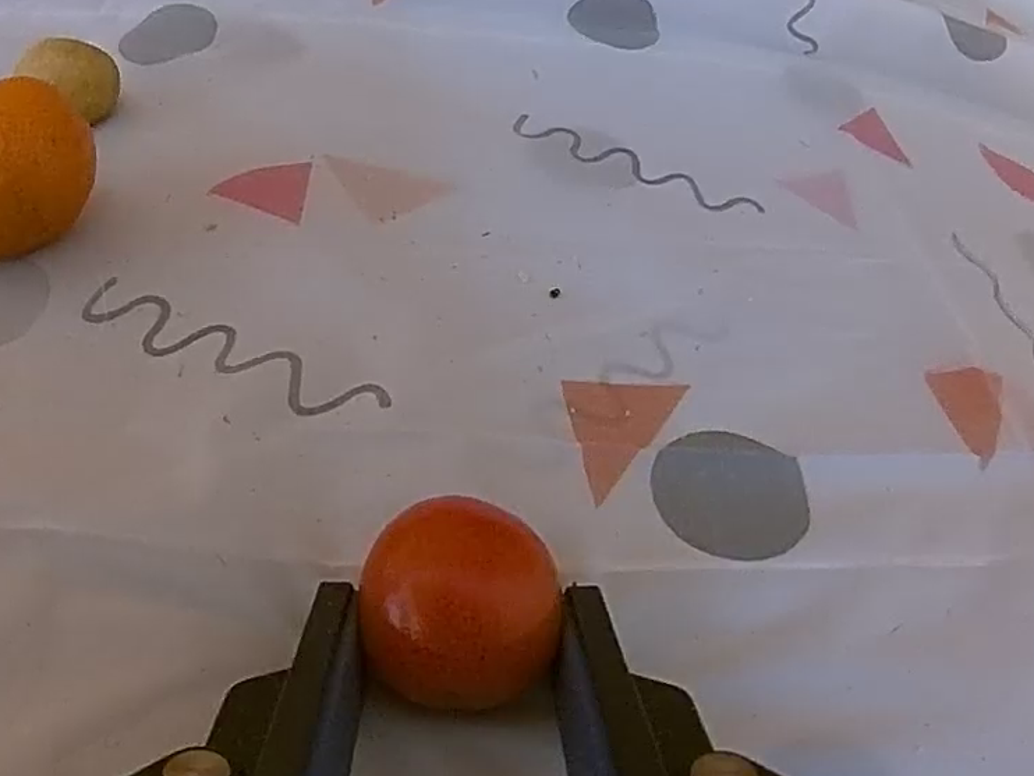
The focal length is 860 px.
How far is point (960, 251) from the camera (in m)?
0.207
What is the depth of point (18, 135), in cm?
15.0
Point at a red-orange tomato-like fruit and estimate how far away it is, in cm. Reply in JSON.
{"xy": [456, 588], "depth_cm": 10.8}
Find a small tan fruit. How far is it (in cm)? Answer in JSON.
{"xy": [84, 73], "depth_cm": 19.3}
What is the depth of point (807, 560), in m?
0.137
